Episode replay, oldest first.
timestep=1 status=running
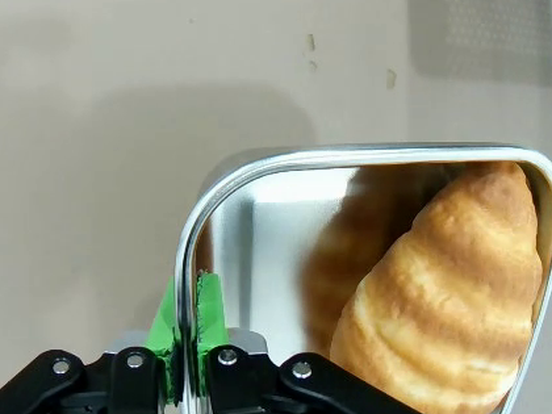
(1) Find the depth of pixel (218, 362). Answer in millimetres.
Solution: 108
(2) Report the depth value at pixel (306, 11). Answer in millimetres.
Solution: 269
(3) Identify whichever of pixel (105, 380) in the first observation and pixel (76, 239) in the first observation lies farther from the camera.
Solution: pixel (76, 239) in the first observation
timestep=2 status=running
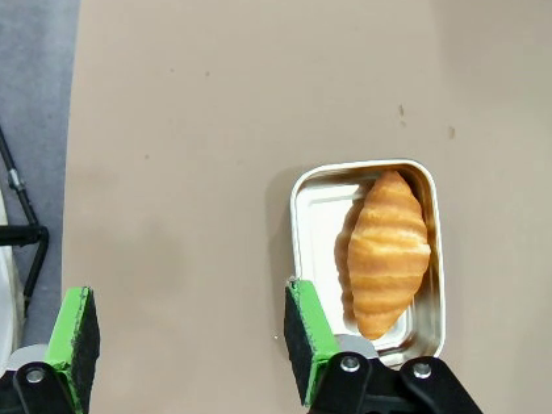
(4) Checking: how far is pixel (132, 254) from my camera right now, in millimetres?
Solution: 413
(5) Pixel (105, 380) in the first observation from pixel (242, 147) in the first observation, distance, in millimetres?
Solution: 191
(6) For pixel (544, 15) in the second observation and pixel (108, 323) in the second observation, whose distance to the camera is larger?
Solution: pixel (544, 15) in the second observation
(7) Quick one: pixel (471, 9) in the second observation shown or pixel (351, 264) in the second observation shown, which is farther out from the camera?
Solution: pixel (471, 9) in the second observation shown
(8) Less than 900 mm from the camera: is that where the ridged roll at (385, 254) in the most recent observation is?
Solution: Yes.
